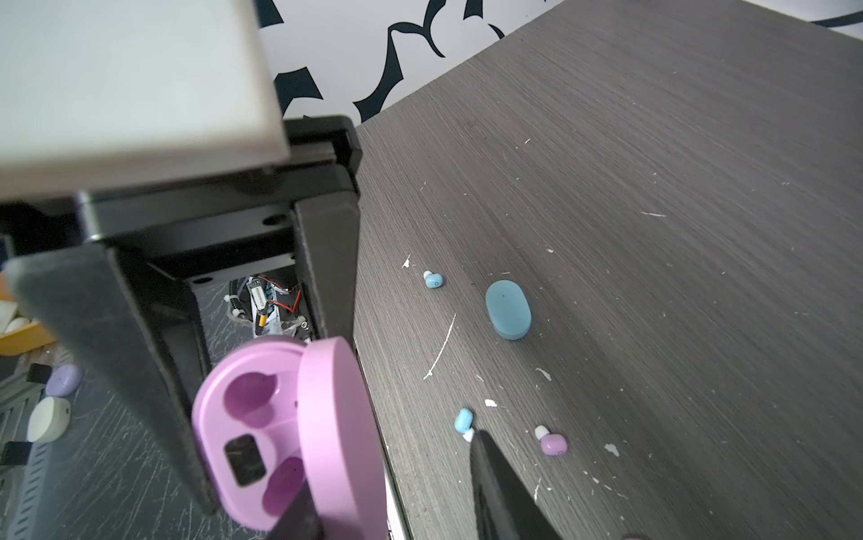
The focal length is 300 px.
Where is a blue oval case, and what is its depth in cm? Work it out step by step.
Location: (508, 306)
Edge pixels: (497, 281), (519, 338)
Size in the image = sqrt((519 - 497)^2 + (338 - 281)^2) = 61 px
Real size ≈ 6.0 cm
Depth = focal length * real size / size in the image = 300 * 6.0 / 61 = 29.5 cm
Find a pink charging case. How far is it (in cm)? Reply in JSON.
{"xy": [274, 375], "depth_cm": 9.5}
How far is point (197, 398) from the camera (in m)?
0.09
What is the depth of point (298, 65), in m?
0.52
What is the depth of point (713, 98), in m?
0.39
